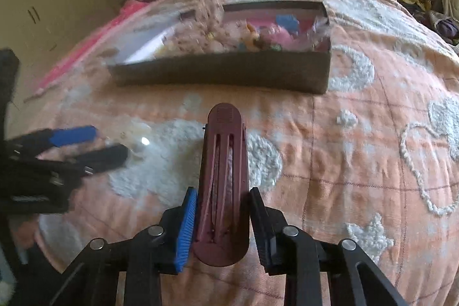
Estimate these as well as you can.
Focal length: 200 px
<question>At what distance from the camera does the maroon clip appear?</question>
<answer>Maybe 0.115 m.</answer>
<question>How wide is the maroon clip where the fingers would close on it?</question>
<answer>0.029 m or so.</answer>
